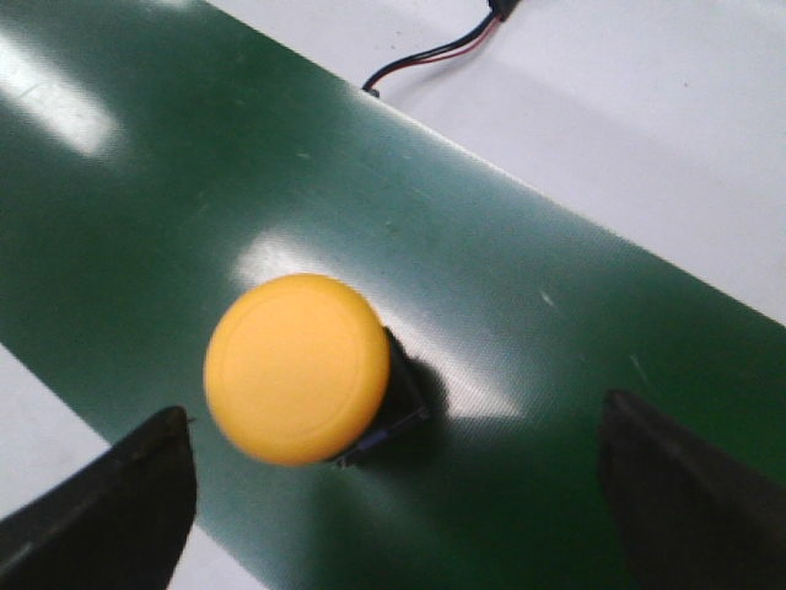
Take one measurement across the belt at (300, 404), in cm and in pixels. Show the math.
Physical span ≈ 14.8 cm
Opposite edges: (222, 546), (447, 144)
Span in the image = √((447 - 222)² + (546 - 144)²) = 461 px
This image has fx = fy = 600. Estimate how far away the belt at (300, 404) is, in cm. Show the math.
Depth = focal length · physical span / span in the image = 600 · 14.8 / 461 = 19.3 cm
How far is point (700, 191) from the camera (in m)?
0.26
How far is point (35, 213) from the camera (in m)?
0.23
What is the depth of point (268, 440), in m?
0.12
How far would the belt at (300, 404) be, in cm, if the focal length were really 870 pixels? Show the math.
Depth = focal length · physical span / span in the image = 870 · 14.8 / 461 = 27.9 cm
